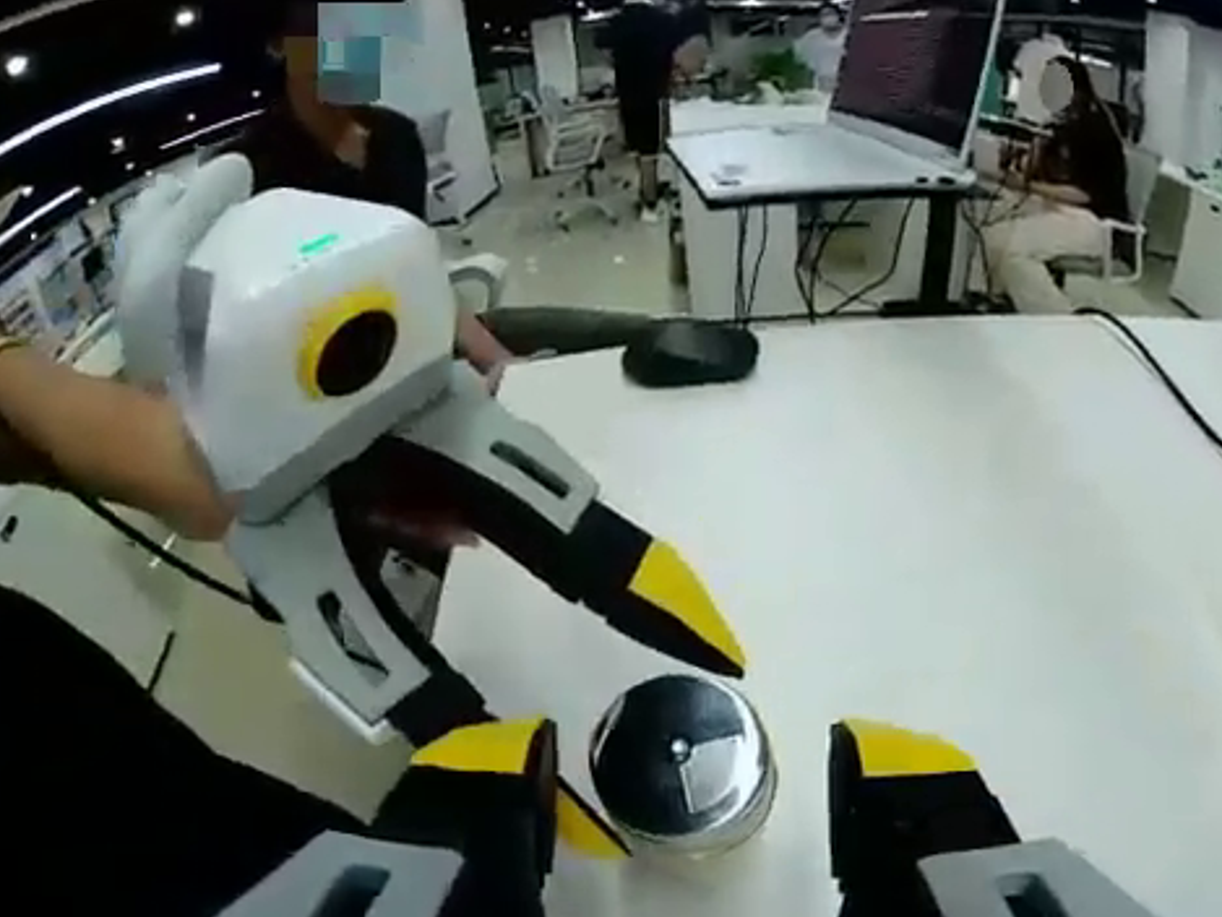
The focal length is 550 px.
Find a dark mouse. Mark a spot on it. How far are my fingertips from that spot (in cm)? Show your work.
Where the fingertips would meet: pixel (734, 702), depth ≈ 12.8 cm
Dark mouse: pixel (683, 350), depth ≈ 38.6 cm
Ahead = object depth − fingertip depth = 38.6 − 12.8 = 25.8 cm
Right of the fingertips ≈ -1.5 cm
Down from the fingertips ≈ -14.7 cm
Straight-line distance = √(ahead² + right² + down²) = √(25.8² + (-1.5)² + (-14.7)²) = 29.7 cm
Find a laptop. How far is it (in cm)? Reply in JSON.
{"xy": [897, 128], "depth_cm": 48.5}
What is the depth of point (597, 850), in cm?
11.4
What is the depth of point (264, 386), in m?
0.082
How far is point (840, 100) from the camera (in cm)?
60.9
